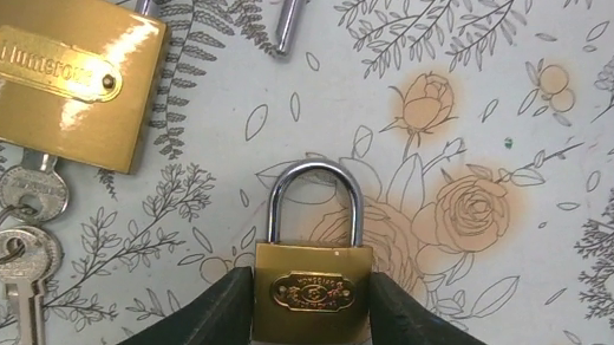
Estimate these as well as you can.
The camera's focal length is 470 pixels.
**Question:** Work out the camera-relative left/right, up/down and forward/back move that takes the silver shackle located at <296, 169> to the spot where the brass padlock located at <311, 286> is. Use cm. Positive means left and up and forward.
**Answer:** (-0.5, -3.6, -0.6)

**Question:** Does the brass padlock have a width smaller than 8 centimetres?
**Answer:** Yes

